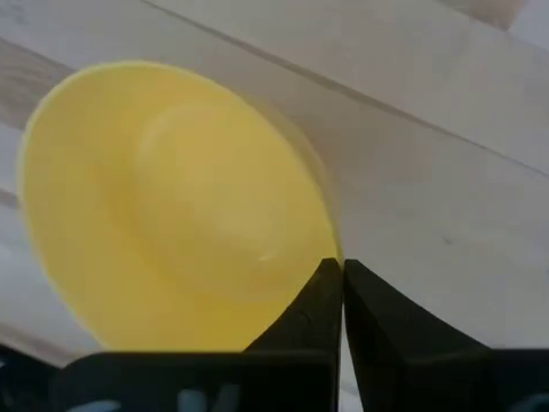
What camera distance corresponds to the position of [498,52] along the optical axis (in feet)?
0.47

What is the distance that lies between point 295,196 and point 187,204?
0.166 ft

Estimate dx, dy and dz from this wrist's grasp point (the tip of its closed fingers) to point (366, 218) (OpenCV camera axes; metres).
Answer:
(0.027, -0.013, 0.079)

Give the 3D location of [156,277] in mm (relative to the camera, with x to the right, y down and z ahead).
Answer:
(-52, 32, 170)

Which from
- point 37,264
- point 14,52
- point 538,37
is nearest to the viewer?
point 538,37

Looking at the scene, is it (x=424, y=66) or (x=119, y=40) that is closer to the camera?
(x=424, y=66)

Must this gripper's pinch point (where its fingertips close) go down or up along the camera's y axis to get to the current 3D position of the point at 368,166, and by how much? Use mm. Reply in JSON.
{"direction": "up", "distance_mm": 38}

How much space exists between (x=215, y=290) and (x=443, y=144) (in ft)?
0.41

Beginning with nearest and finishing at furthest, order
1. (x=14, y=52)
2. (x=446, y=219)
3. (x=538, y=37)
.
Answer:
(x=538, y=37) < (x=446, y=219) < (x=14, y=52)

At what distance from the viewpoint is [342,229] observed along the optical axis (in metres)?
0.19

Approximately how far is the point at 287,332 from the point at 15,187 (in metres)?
0.24

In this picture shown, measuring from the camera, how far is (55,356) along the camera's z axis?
30.1cm

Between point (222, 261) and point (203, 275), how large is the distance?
0.036ft

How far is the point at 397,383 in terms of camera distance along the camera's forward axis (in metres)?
0.06

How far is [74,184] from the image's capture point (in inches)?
5.98

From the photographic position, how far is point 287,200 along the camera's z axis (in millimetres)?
158

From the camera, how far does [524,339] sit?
19.3 centimetres

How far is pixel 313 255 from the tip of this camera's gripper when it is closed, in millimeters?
46

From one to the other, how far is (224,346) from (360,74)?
129 millimetres

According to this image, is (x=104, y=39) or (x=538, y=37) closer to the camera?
(x=538, y=37)

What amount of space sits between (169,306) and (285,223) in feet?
0.20

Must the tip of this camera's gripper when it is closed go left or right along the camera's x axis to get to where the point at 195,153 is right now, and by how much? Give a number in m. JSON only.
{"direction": "left", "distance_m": 0.053}

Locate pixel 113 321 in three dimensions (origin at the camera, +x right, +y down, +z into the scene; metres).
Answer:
(-0.064, 0.046, 0.154)

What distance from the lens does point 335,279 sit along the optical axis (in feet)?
0.29

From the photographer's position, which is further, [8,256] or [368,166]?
[8,256]

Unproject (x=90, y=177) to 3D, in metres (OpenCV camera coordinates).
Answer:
(-0.073, -0.011, 0.155)

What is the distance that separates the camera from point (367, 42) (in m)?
0.15
